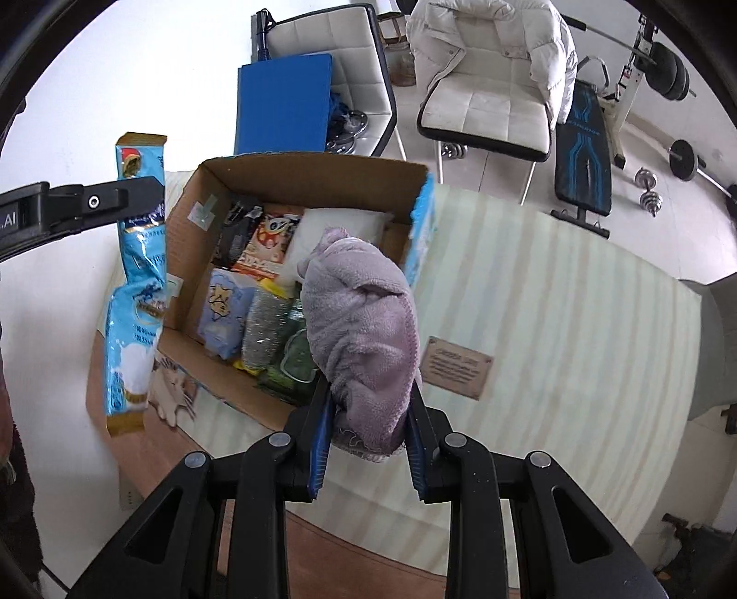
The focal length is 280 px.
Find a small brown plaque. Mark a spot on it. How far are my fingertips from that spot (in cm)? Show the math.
Where the fingertips would meet: at (368, 390), depth ≈ 12.9 cm
Small brown plaque: at (455, 366), depth ≈ 29.8 cm
Ahead = object depth - fingertip depth = 29.8 - 12.9 = 16.9 cm
Right of the fingertips ≈ 9.7 cm
Down from the fingertips ≈ 2.2 cm
Straight-line distance = √(ahead² + right² + down²) = √(16.9² + 9.7² + 2.2²) = 19.6 cm
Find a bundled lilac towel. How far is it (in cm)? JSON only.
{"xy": [363, 332], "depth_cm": 9.6}
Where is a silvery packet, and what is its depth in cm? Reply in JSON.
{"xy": [265, 330], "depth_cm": 29.9}
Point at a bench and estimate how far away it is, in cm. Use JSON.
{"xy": [583, 157], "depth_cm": 86.4}
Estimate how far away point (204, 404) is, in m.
0.368
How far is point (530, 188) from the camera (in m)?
1.039
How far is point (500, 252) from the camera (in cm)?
31.1
